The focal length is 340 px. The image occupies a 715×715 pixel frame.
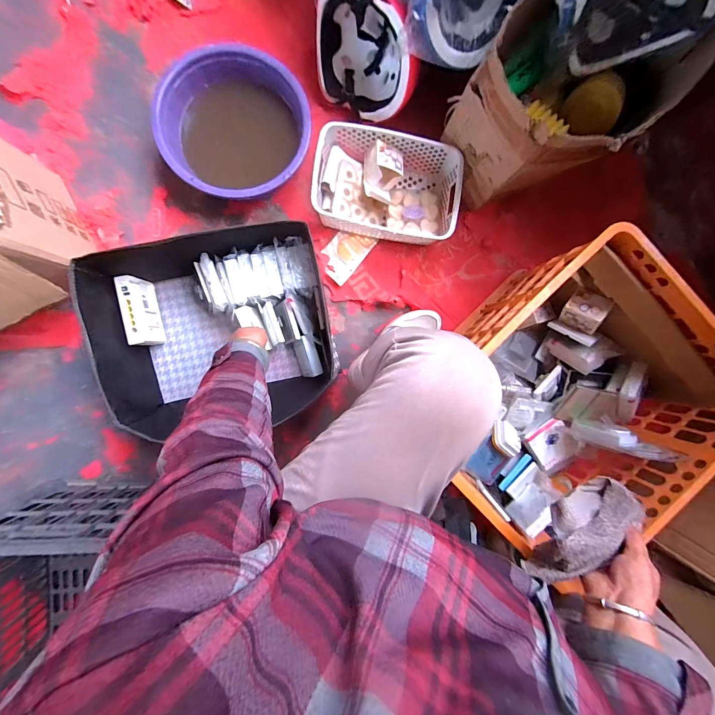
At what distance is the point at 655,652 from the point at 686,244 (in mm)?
883

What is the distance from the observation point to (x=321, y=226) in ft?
2.54

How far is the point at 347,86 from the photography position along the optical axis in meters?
0.76

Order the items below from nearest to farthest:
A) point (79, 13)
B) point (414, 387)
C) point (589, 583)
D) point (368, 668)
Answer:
point (368, 668) → point (414, 387) → point (589, 583) → point (79, 13)

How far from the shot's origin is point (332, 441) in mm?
351

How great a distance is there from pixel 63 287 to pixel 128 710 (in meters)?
0.67

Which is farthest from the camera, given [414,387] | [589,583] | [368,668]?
[589,583]

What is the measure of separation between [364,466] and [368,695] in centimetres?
18.1

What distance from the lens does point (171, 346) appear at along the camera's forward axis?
75.7 cm

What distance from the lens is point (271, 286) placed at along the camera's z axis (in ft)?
2.21

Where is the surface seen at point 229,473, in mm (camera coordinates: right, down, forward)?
(-101, 91, 267)

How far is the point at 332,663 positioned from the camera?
168 mm

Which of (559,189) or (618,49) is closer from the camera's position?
(618,49)

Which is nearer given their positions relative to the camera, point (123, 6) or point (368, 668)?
point (368, 668)

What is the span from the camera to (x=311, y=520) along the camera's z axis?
0.25 meters

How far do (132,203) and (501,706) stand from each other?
97.2cm

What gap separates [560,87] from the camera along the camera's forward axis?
0.63m

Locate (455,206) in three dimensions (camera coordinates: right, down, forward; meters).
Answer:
(0.203, -0.313, 0.702)

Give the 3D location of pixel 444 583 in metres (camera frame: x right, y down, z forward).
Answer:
(0.059, 0.153, 0.228)

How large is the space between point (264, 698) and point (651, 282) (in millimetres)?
710

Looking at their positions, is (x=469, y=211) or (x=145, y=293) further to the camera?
(x=469, y=211)

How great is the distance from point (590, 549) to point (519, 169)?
609 mm

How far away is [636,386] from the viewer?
2.178ft
